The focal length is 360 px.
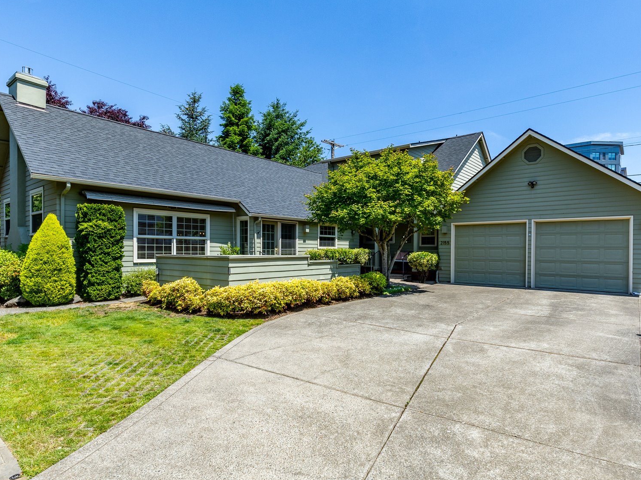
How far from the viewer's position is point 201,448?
9.20ft

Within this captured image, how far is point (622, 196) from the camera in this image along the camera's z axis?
11.3 metres

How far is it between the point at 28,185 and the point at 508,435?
47.6ft

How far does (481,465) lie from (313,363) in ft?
8.43

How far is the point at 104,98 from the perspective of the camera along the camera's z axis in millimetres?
29239

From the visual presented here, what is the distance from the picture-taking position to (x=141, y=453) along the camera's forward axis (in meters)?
2.75

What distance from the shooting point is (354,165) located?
1198 centimetres

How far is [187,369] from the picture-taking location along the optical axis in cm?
454

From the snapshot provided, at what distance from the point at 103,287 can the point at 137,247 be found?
169 cm

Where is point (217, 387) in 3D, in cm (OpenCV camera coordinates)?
(-114, 166, 401)

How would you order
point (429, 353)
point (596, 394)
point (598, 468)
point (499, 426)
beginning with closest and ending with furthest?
point (598, 468) → point (499, 426) → point (596, 394) → point (429, 353)

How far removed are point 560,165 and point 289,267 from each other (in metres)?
10.2

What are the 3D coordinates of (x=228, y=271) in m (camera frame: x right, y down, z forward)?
(-2.08, 0.74, 8.36)

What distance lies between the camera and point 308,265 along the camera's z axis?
9982 millimetres

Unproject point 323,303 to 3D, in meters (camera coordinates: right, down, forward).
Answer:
(0.10, 1.69, 9.42)

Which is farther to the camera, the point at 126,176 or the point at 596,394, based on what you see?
the point at 126,176

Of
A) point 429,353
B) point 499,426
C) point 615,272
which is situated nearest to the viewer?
point 499,426

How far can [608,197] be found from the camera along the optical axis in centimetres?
1154

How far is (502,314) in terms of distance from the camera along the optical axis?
7839 mm

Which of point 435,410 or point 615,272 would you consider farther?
point 615,272

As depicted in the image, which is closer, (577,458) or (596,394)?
(577,458)

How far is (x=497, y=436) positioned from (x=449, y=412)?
50cm

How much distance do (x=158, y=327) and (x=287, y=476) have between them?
5081 millimetres
